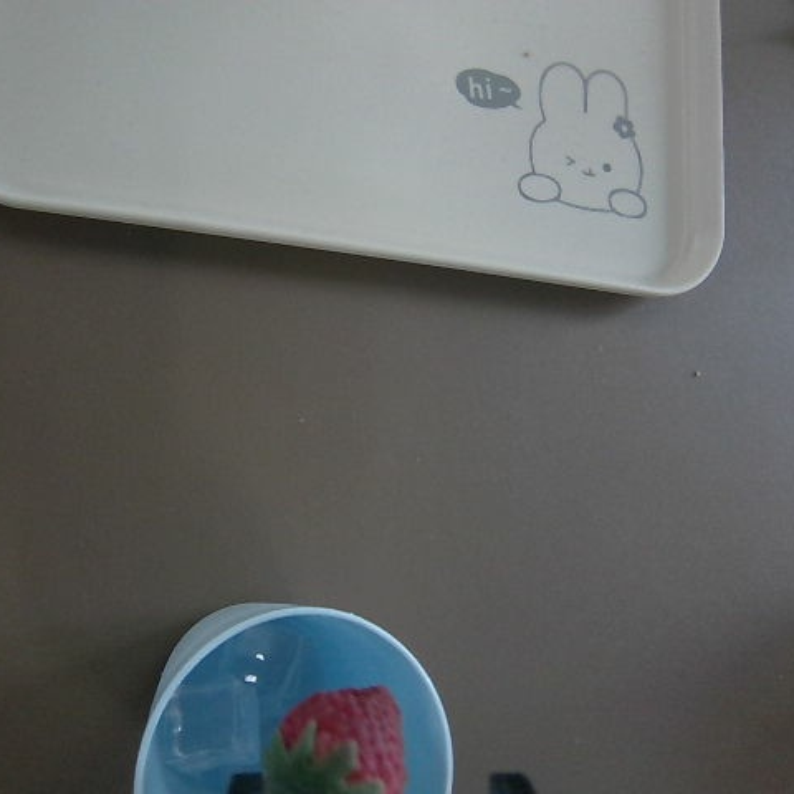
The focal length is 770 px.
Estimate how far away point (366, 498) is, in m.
0.276
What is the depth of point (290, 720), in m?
0.173
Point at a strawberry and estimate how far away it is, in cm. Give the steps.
Position in the image: (336, 745)
Edges: (275, 740), (402, 740)
Apparent size = 402 − 275 = 127 px
Actual size ≈ 2.8 cm
Depth = focal length × actual size ÷ apparent size = 770 × 2.8 ÷ 127 = 17.0 cm
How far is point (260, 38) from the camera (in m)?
0.285
